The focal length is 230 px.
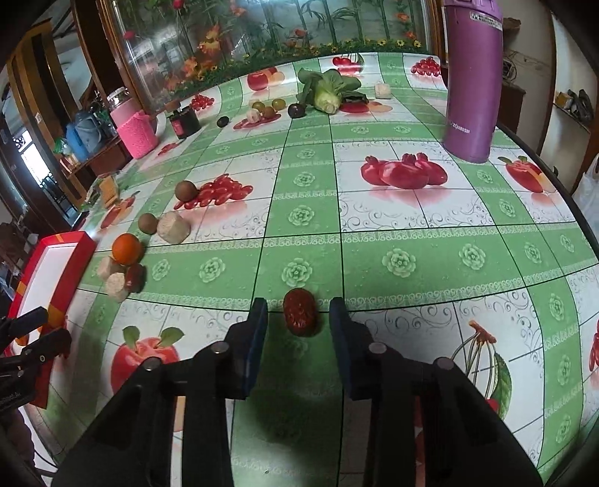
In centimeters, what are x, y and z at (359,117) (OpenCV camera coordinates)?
(9.2, -19.1, 29.2)

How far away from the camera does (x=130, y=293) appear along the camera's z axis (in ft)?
0.552

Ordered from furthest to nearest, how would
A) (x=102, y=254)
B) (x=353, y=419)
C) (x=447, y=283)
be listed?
1. (x=102, y=254)
2. (x=447, y=283)
3. (x=353, y=419)

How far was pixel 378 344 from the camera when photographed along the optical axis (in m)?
0.077

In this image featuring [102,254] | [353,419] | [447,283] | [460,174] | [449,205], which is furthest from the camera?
[102,254]

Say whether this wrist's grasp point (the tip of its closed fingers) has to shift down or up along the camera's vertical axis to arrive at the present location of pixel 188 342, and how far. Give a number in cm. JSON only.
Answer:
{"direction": "down", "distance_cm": 2.6}

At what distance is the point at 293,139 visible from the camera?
10.73 inches

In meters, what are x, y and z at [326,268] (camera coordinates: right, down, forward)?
(0.019, 0.013, 0.148)

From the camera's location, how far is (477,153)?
17.8cm

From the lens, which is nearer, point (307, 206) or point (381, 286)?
point (381, 286)

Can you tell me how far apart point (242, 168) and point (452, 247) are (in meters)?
0.225

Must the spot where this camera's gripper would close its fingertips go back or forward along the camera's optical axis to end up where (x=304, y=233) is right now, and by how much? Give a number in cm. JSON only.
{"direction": "forward", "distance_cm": 4.2}

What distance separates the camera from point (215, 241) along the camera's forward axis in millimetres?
186

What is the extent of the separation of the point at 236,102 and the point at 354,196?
0.452 m

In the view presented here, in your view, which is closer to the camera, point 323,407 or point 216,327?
point 323,407

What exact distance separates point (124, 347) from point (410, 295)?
0.688 feet

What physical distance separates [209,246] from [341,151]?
0.550 feet

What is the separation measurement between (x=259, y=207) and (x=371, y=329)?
137mm

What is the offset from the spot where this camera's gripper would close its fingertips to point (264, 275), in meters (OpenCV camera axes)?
(-0.023, -0.017, 0.025)

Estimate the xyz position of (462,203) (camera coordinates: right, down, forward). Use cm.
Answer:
(14.1, -3.7, 15.8)

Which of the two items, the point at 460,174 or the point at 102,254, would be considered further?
the point at 102,254

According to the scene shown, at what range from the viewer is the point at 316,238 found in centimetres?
16.6

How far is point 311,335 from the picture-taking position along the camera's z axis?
119 mm

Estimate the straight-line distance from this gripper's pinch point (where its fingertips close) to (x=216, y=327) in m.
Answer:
0.055

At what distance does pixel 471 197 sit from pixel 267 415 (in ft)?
0.740

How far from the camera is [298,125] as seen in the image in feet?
0.993

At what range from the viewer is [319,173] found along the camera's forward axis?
0.701 feet
